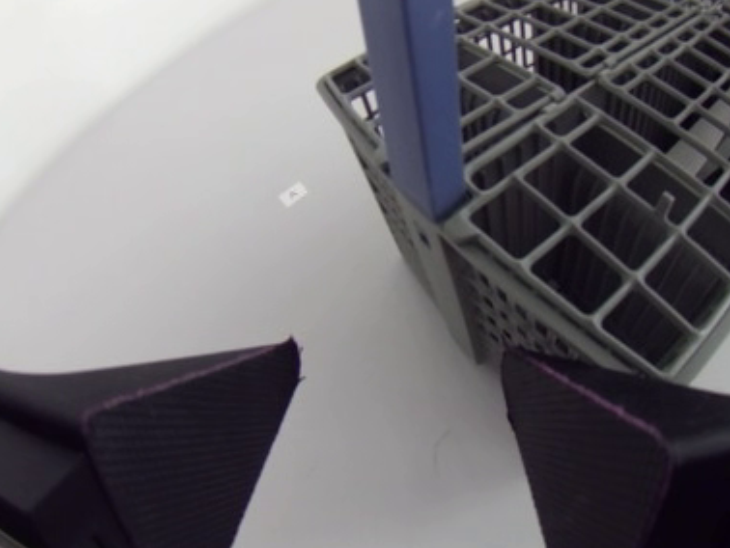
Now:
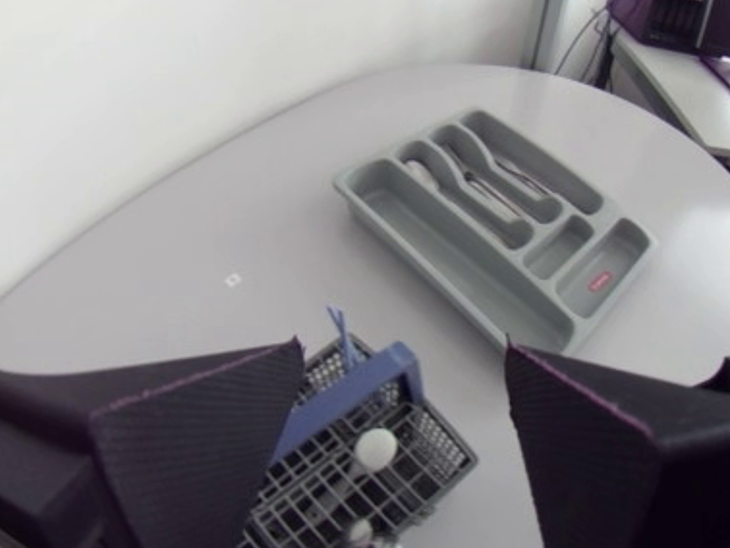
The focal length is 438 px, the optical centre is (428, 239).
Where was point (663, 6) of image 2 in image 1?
out of view
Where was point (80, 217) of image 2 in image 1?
[208, 19]
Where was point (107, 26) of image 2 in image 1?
out of view
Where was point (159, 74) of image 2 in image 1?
out of view
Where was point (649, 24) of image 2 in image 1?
out of view
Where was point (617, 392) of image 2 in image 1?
on the gripper
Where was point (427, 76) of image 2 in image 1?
out of view
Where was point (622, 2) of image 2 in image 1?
out of view
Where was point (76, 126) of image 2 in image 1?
out of view
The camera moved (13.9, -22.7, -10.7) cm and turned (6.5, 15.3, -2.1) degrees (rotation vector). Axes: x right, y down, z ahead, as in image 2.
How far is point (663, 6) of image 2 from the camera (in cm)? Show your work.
Match in image 1: out of view, so can't triangulate
Estimated depth ≈ 101.1 cm
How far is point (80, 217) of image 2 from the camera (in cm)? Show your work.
Match in image 1: (208, 19)
Lens distortion: too large to triangulate
Estimated depth ≈ 53.6 cm
